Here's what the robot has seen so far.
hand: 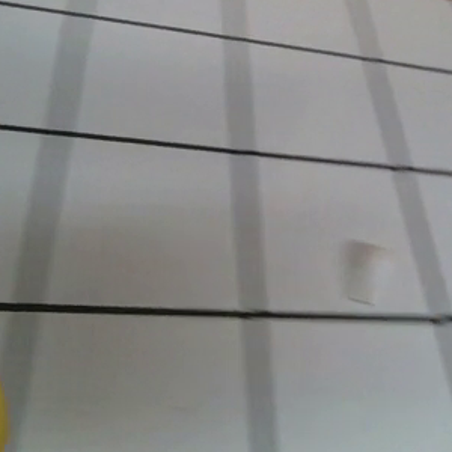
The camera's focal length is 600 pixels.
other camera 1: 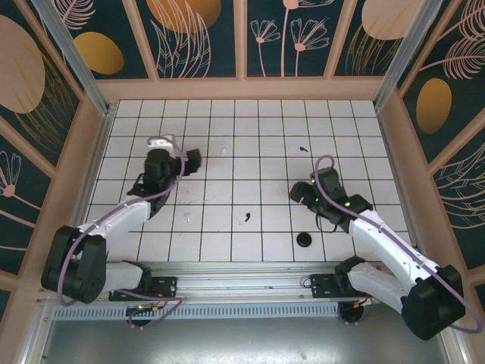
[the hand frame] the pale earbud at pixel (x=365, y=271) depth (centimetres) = 31.2
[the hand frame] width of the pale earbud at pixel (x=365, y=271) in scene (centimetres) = 2.6
